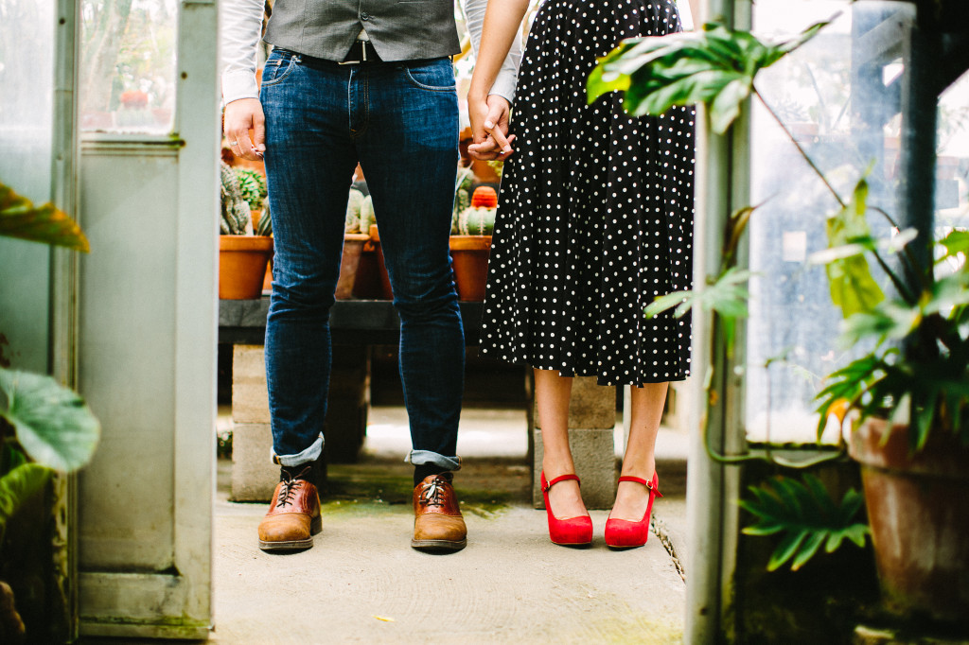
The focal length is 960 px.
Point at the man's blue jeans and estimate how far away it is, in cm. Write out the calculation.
Position in the image: (406, 220)
Edge pixels: (357, 67), (412, 461)
Size in pixels = √((412 − 357)² + (461 − 67)²) = 398 px
Physical size ≈ 89.7 cm
Distance = focal length × physical size / size in pixels = 960 × 89.7 / 398 = 216.4 cm
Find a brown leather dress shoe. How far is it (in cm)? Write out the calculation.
Position in the image: (438, 515)
Edge pixels: (433, 475), (442, 550)
Size in pixels = √((442 − 433)² + (550 − 475)²) = 76 px
Physical size ≈ 16.9 cm
Distance = focal length × physical size / size in pixels = 960 × 16.9 / 76 = 213.5 cm
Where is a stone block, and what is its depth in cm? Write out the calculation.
Position in the image: (587, 466)
Edge pixels: (533, 461), (615, 469)
Size in pixels = √((615 − 533)² + (469 − 461)²) = 82 px
Physical size ≈ 21.5 cm
Distance = focal length × physical size / size in pixels = 960 × 21.5 / 82 = 251.7 cm
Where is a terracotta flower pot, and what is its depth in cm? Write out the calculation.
Position in the image: (242, 266)
Edge pixels: (235, 299), (250, 235)
Size in pixels = √((250 − 235)² + (299 − 235)²) = 66 px
Physical size ≈ 17.6 cm
Distance = focal length × physical size / size in pixels = 960 × 17.6 / 66 = 256.0 cm
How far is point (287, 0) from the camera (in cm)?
211.2
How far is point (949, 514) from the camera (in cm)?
143.5
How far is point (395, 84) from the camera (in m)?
2.115
